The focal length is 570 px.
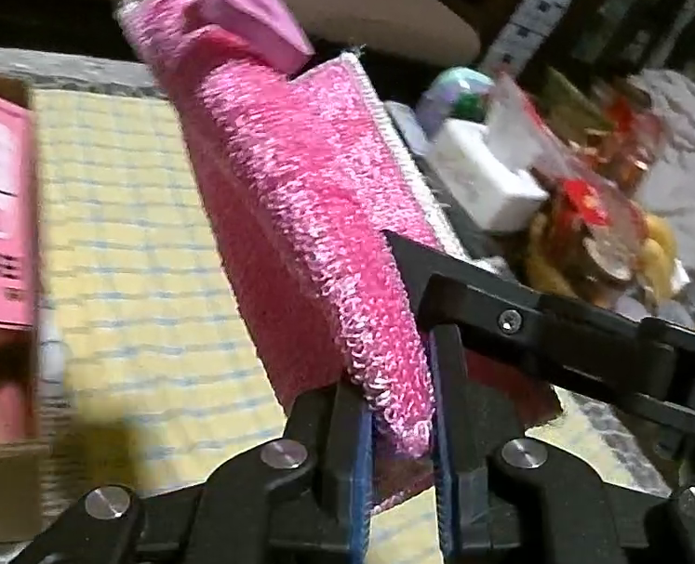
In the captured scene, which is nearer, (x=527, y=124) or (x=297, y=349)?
(x=297, y=349)

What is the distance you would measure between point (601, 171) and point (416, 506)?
62.0cm

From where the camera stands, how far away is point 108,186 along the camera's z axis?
1.778 ft

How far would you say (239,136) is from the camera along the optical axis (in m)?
0.127

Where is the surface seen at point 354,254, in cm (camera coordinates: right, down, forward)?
(0.1, -0.5, 11.0)

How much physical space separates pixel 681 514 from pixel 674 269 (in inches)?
37.47

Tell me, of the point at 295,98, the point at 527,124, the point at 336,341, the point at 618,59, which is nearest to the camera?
the point at 336,341

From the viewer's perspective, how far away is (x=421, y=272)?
130mm

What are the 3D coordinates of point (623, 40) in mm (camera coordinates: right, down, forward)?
(1594, -1368, 2829)

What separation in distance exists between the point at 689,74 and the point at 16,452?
11.983 ft

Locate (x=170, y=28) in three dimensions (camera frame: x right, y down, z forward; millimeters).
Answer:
(-49, -66, 139)

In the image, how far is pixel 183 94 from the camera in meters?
0.137

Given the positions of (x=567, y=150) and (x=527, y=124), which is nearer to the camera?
(x=567, y=150)

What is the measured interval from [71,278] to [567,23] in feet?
8.388

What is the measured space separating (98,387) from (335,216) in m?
0.356

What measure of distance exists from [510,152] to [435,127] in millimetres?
183

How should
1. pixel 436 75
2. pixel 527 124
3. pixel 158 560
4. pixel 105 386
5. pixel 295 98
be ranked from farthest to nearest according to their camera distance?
pixel 436 75
pixel 527 124
pixel 105 386
pixel 295 98
pixel 158 560

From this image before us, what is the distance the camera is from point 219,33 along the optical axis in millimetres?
137

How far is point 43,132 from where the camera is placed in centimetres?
53.8

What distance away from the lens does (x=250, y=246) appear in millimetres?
130

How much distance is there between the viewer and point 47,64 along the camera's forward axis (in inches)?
24.18

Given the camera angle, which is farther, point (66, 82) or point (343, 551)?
point (66, 82)

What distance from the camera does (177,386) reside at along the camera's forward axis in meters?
0.439
